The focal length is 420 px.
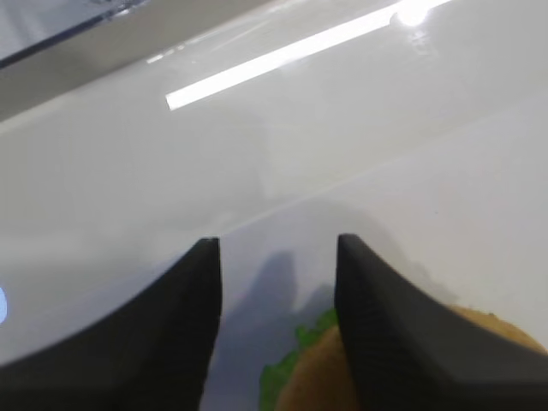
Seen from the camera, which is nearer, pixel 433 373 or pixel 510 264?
pixel 433 373

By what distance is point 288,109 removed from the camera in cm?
16.2

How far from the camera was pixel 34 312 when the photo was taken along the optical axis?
17.0 cm

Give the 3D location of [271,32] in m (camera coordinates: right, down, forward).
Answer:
(-0.002, -0.058, 0.159)

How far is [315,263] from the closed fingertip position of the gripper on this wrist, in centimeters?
5.0

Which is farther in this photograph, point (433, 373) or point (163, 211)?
point (163, 211)

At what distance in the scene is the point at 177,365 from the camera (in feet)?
0.245

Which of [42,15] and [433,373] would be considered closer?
[433,373]

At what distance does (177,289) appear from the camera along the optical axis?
3.41 inches

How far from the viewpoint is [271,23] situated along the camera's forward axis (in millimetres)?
159

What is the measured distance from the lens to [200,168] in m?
0.164

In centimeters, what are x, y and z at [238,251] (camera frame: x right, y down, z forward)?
(-1.5, 2.6, 16.7)

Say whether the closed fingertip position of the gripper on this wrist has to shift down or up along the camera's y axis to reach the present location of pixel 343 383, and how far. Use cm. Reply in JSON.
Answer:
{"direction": "down", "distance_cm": 2.5}

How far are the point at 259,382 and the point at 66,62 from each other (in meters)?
0.141

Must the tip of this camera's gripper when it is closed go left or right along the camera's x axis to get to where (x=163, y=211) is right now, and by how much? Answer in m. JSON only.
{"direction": "left", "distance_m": 0.045}

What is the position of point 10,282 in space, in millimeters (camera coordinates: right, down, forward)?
(-106, 38, 169)

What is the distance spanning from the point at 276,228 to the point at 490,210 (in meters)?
0.084

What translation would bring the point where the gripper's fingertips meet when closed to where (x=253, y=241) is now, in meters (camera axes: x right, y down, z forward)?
(-0.010, -0.006, 0.046)

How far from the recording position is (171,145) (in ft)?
0.536

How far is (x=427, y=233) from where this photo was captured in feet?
0.548

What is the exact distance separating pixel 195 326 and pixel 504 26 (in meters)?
0.153

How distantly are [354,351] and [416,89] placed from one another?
103mm

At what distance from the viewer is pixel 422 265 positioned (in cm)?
16.8

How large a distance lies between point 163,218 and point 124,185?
2.0 cm

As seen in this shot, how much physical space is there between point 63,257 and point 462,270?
6.25 inches
